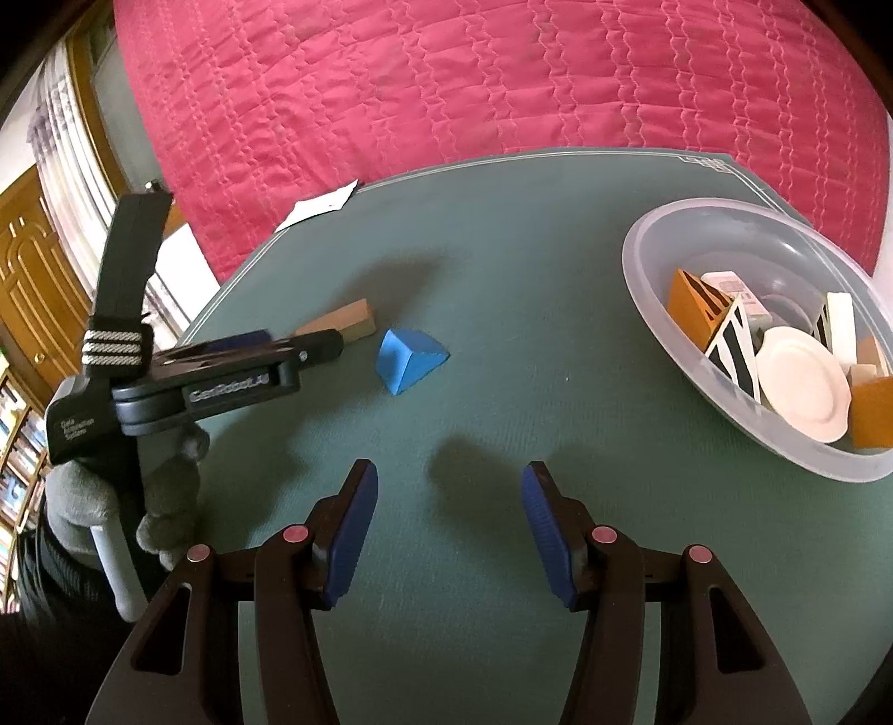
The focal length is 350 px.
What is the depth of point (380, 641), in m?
0.106
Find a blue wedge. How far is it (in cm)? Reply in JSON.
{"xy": [410, 359], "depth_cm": 18.3}
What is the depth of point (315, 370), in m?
0.224
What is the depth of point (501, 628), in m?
0.100
